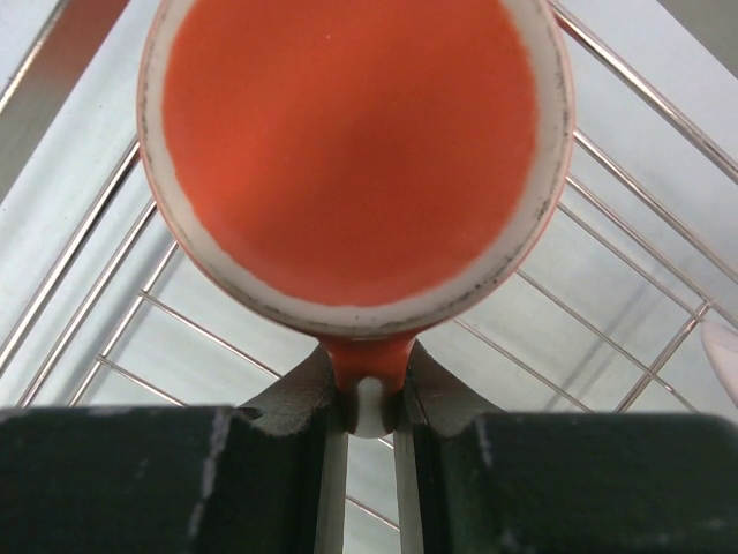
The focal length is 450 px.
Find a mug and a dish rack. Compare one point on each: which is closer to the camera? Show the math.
Mug: at (358, 161), depth ≈ 6.7 cm
Dish rack: at (675, 293), depth ≈ 21.7 cm
Comparison: 6.7 < 21.7
Closer: mug
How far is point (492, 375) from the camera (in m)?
0.216
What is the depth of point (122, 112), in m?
0.175
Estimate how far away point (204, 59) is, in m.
0.066
